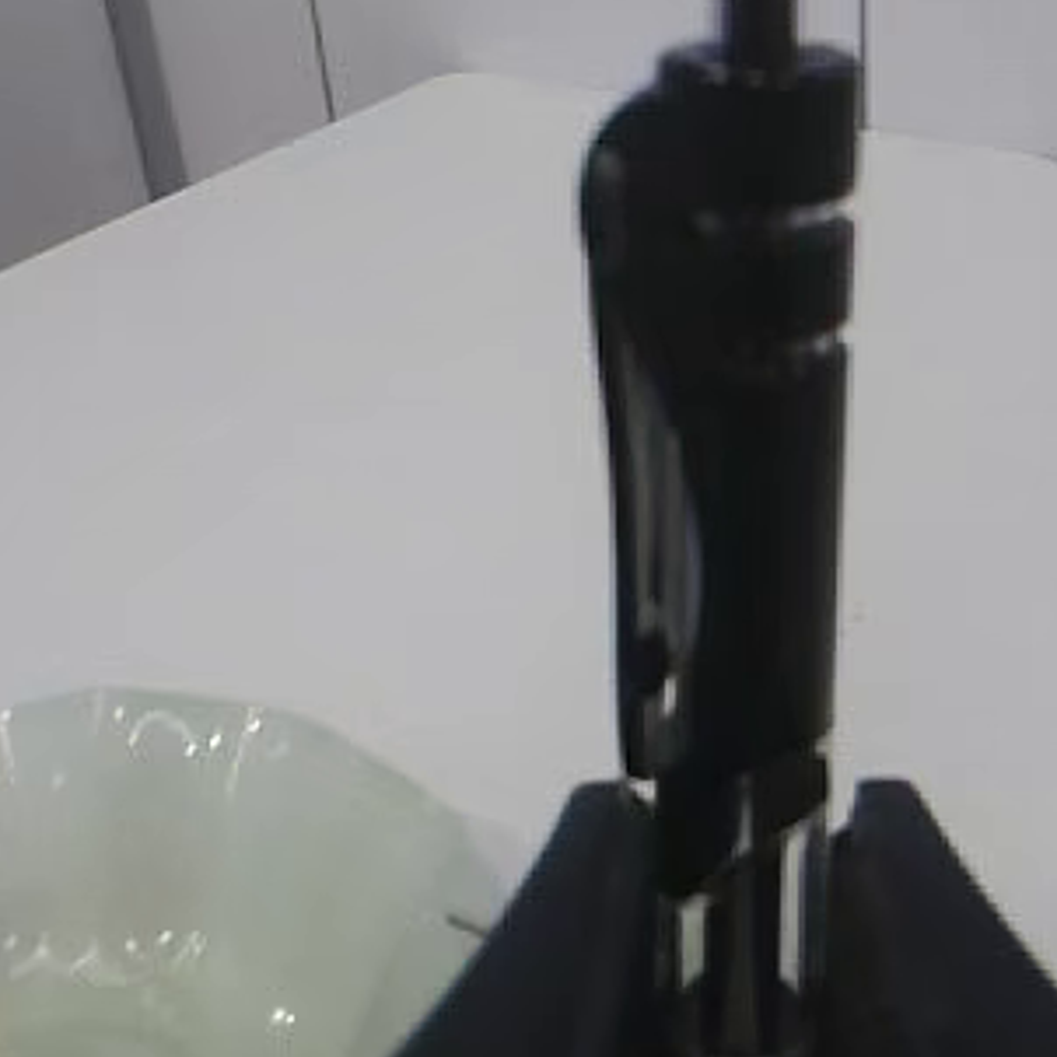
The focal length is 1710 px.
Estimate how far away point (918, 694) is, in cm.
53.1
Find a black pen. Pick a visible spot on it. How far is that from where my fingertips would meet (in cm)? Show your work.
Where the fingertips would meet: pixel (731, 831), depth ≈ 12.1 cm
Black pen: pixel (722, 173), depth ≈ 8.7 cm
Ahead = object depth − fingertip depth = 8.7 − 12.1 = -3.4 cm
Right of the fingertips ≈ 0.0 cm
Down from the fingertips ≈ -4.1 cm
Distance = √(ahead² + right² + down²) = √((-3.4)² + 0.0² + (-4.1)²) = 5.3 cm
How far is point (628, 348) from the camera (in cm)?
9.3
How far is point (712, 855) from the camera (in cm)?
10.5
